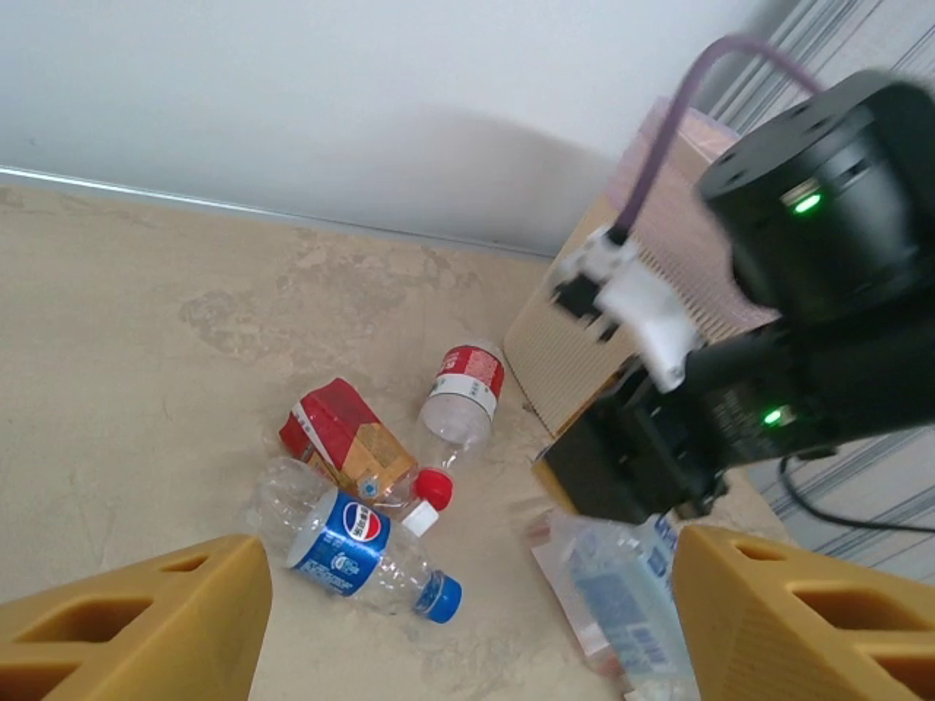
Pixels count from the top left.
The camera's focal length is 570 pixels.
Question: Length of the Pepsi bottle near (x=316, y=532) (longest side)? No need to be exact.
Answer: It comes to about 0.16 m.

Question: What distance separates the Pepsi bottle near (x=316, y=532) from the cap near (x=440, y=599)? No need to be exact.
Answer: I'd say 0.10 m.

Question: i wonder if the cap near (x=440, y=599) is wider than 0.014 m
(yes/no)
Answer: Yes.

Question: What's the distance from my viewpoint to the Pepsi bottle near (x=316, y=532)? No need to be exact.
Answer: About 0.34 m.

